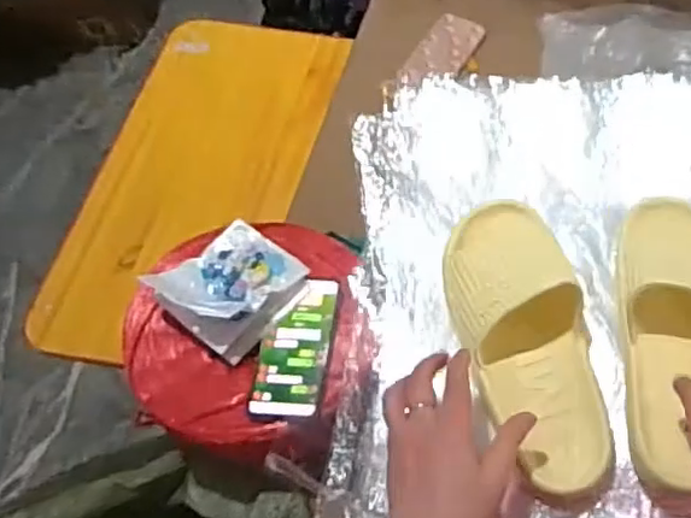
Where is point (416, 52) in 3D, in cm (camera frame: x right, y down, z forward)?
(12.1, -33.1, 116.2)

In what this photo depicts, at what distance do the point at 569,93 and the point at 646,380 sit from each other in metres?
0.303

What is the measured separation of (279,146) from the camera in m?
1.152

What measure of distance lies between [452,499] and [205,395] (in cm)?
41.0

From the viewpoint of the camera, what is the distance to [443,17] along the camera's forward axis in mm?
1184

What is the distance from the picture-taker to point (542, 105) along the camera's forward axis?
0.684 meters

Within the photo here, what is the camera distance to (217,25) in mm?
1295

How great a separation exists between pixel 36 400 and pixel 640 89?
1625 millimetres

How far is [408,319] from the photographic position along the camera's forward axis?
2.061 feet

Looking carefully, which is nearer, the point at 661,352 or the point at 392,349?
the point at 661,352

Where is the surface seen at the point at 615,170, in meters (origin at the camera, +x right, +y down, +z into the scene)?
(0.263, -0.087, 0.659)

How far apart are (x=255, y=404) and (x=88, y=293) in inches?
15.25

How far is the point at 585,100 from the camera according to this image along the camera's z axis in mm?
679

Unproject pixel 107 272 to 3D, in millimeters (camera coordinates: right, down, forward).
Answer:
(-309, 21, 1085)

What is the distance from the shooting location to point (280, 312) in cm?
84.0

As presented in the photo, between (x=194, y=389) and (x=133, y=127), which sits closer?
(x=194, y=389)

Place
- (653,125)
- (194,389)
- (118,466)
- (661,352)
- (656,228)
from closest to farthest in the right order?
1. (661,352)
2. (656,228)
3. (653,125)
4. (194,389)
5. (118,466)

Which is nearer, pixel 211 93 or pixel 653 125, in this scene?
pixel 653 125

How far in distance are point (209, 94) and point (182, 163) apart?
0.140 m

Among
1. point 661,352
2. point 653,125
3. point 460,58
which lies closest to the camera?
point 661,352

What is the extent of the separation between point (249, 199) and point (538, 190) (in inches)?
21.18

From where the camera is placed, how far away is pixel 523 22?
1201mm

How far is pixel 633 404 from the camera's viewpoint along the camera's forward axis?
531 millimetres
